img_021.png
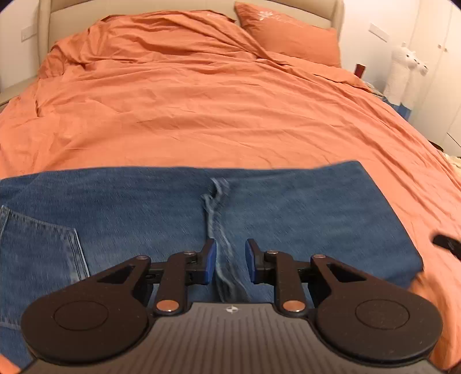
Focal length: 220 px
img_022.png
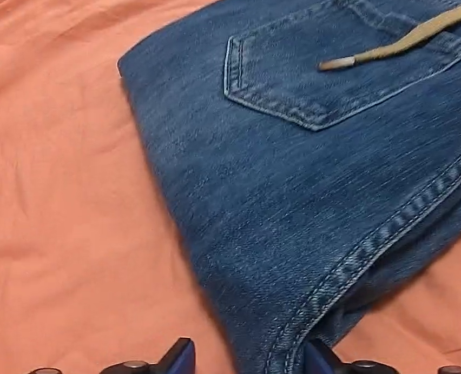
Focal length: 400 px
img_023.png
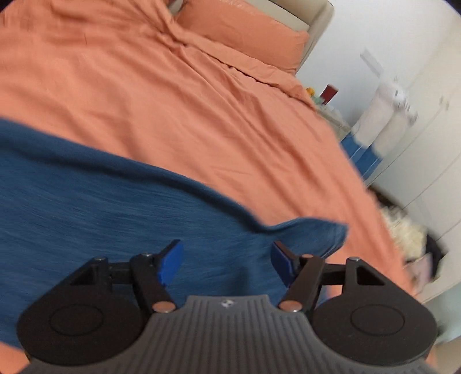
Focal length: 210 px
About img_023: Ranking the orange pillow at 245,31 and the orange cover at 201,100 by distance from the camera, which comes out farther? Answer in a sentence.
Depth comparison of the orange pillow at 245,31 and the orange cover at 201,100: the farther is the orange pillow.
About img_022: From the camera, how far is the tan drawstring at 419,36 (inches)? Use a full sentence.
The camera's distance to the tan drawstring at 419,36 comes out to 8.8 inches.
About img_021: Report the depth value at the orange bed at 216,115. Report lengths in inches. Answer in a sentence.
Along the camera's viewing axis, the orange bed at 216,115 is 16.1 inches out.
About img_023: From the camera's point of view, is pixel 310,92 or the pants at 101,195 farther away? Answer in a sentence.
Between the pants at 101,195 and pixel 310,92, the greater distance from the camera belongs to pixel 310,92.
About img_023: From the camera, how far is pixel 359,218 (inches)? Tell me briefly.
Along the camera's viewing axis, pixel 359,218 is 15.0 inches out.
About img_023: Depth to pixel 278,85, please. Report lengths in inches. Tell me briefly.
Measured from the camera, pixel 278,85 is 27.6 inches away.
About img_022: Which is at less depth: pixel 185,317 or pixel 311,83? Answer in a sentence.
Between pixel 185,317 and pixel 311,83, the one closer to the camera is pixel 185,317.
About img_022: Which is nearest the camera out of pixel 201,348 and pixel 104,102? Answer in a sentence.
Between pixel 201,348 and pixel 104,102, the one that comes first in depth is pixel 201,348.
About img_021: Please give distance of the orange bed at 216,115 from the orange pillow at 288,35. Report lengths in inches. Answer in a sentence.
The 3D distance between the orange bed at 216,115 and the orange pillow at 288,35 comes to 36.8 inches.
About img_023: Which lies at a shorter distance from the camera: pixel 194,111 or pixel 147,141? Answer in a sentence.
Of pixel 194,111 and pixel 147,141, the shallower in depth is pixel 147,141.
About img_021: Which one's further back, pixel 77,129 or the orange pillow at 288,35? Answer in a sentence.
Of pixel 77,129 and the orange pillow at 288,35, the camera is farther from the orange pillow at 288,35.
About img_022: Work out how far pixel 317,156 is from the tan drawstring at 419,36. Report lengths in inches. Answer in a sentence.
The estimated distance from the tan drawstring at 419,36 to pixel 317,156 is 4.7 inches.
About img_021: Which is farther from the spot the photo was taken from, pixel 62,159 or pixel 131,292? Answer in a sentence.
Of the pair pixel 62,159 and pixel 131,292, the one farther out is pixel 62,159.
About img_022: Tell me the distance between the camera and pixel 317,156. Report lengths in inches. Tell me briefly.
The scene depth at pixel 317,156 is 7.4 inches.
